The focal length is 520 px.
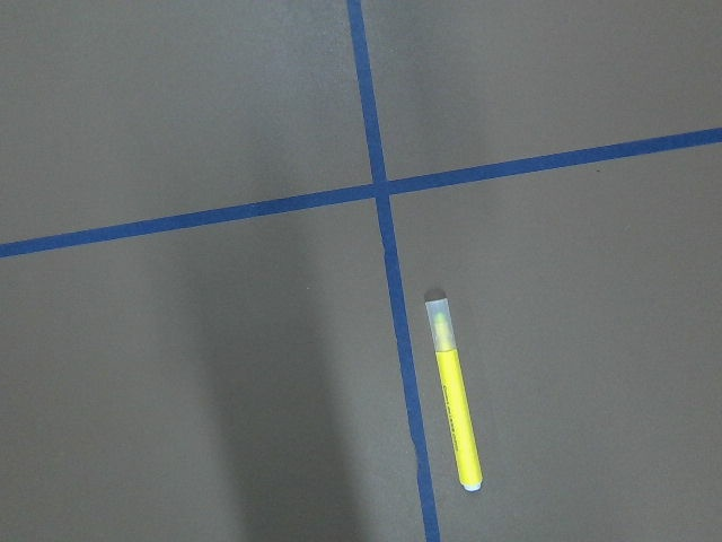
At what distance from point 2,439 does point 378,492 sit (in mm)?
286

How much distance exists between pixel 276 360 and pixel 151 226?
0.446ft

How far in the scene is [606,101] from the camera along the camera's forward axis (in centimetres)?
36.6

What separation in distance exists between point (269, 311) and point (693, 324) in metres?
0.300

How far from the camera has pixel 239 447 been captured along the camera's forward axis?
381mm

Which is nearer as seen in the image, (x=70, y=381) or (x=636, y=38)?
(x=636, y=38)

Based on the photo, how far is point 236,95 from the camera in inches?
15.00

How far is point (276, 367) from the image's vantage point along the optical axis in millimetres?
380

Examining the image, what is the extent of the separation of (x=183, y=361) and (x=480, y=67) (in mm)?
303

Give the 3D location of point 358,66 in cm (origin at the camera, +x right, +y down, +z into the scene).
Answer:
(-0.2, -14.7, 37.6)

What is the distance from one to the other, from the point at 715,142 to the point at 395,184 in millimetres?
224

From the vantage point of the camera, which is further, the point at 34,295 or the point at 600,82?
the point at 34,295

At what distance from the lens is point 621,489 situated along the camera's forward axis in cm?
36.5

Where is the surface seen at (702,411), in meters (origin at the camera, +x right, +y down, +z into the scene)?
(0.238, 0.100, 0.362)

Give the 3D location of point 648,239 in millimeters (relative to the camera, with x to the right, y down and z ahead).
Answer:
(201, -20, 364)

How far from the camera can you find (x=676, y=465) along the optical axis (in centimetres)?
36.3

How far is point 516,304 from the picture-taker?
1.213 ft

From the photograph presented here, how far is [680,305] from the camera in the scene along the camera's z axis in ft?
1.191

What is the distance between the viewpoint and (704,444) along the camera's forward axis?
0.362m

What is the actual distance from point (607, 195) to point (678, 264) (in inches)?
2.71
